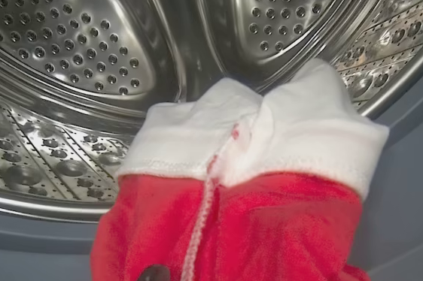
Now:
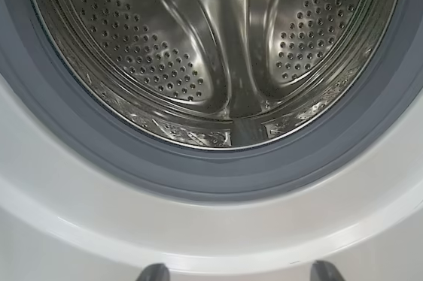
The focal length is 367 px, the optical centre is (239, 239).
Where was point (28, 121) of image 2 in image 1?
out of view
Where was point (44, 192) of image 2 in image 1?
out of view
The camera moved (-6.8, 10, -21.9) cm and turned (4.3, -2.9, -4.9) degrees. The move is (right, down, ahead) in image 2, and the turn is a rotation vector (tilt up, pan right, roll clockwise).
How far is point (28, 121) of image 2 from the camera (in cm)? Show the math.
Same point in image 1: out of view, so can't triangulate
Estimated depth ~ 29.4 cm
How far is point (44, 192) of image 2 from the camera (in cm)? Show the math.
Same point in image 1: out of view, so can't triangulate
Estimated depth ~ 33.8 cm
